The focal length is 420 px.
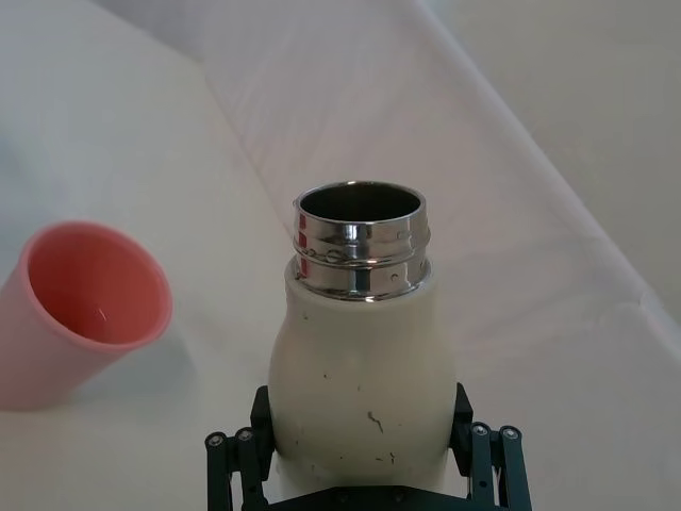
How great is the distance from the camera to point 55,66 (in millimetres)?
374

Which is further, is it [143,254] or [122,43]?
[122,43]

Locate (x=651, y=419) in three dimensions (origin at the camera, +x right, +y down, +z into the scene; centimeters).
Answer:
(27.4, 14.0, 36.9)

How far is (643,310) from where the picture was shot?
0.375 metres

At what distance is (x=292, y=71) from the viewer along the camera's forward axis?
1.783 ft

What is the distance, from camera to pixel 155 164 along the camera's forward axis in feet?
1.347

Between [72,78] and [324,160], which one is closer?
[72,78]

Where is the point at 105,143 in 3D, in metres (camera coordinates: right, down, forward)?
(-0.211, -0.106, 0.369)

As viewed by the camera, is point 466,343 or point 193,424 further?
point 466,343

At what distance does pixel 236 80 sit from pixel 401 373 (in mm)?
569

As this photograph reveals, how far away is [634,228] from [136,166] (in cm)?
52.3

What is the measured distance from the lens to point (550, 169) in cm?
41.9

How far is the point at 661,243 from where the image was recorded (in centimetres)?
45.0

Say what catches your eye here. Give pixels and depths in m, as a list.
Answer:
- bottle (359, 373): 0.125 m
- cup (90, 308): 0.222 m

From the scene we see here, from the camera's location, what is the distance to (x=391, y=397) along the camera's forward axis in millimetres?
127

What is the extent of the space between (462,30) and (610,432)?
1.650 ft

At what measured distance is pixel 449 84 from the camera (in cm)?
45.4

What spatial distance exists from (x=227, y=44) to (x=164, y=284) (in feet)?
1.647
